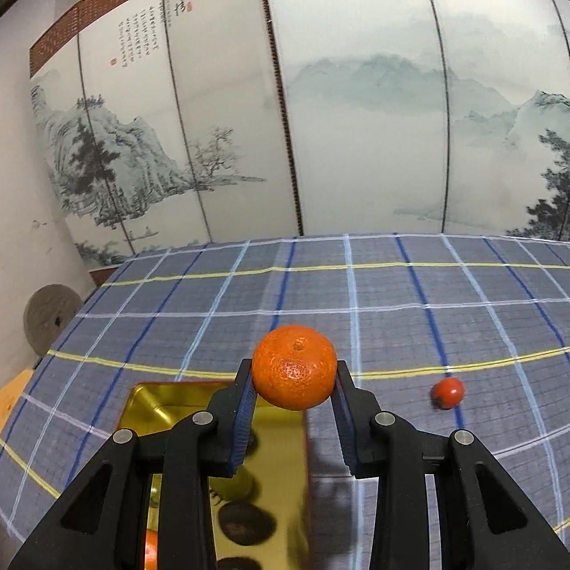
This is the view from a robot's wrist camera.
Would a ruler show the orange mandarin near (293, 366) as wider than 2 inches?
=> no
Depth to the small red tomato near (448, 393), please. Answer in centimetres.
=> approximately 21.2 centimetres
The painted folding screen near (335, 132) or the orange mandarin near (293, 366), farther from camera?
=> the painted folding screen
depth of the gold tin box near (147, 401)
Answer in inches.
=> approximately 9.6 inches
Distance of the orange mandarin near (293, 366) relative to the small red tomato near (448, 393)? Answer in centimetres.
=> approximately 19.8 centimetres
